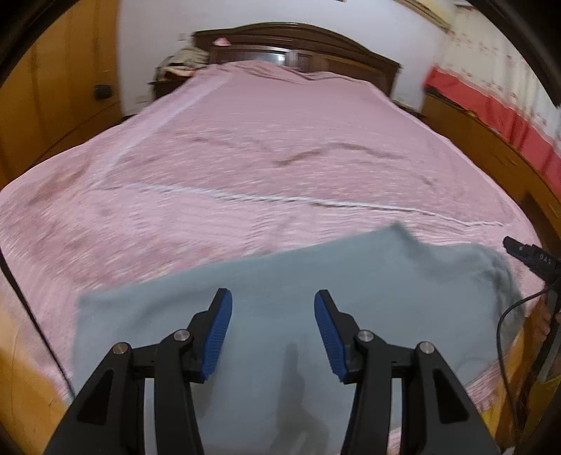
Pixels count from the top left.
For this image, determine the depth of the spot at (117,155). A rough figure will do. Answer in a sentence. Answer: In camera coordinates, the spot at (117,155) has a depth of 12 in.
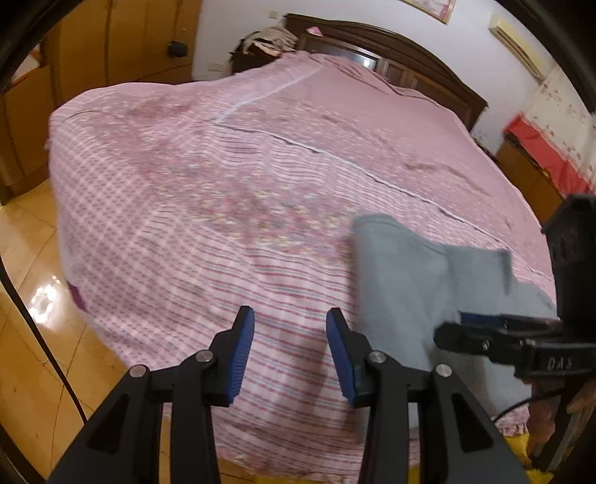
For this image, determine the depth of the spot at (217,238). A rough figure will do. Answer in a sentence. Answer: In camera coordinates, the spot at (217,238) has a depth of 7 in.
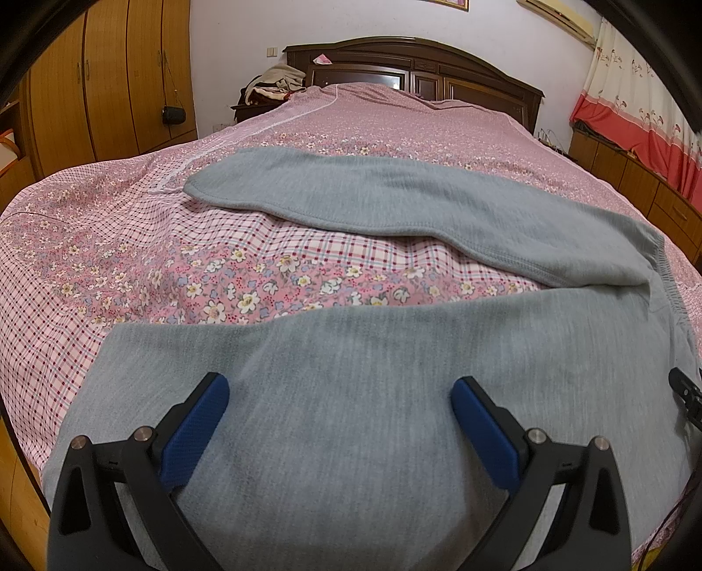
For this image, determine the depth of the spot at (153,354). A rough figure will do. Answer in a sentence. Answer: In camera coordinates, the spot at (153,354) has a depth of 4 in.
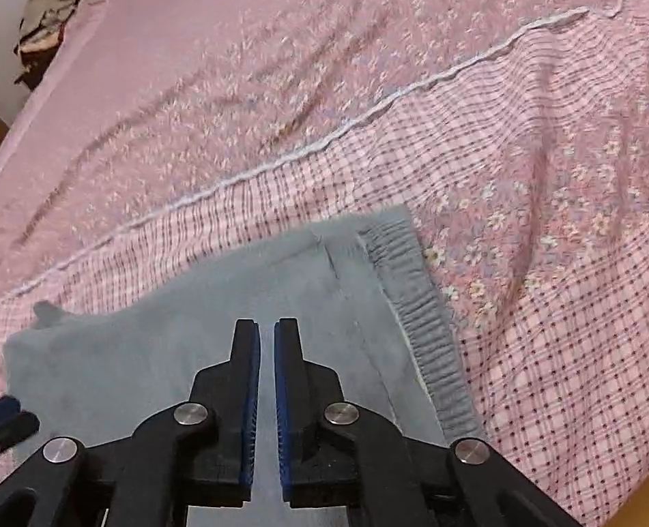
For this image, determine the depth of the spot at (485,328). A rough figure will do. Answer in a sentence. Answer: In camera coordinates, the spot at (485,328) has a depth of 7 in.
